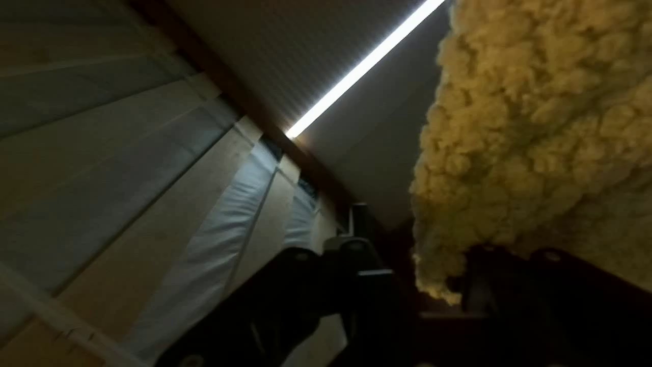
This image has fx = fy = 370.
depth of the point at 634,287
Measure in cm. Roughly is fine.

10 centimetres from the camera.

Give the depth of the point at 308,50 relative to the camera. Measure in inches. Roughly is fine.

40 inches.

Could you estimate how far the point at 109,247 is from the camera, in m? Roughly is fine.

The camera is 0.44 metres from the point at 109,247.

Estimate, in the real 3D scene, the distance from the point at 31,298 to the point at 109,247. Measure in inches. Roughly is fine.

Around 4 inches.

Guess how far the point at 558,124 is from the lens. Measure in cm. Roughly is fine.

Looks like 11 centimetres.

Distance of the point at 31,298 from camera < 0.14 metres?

no

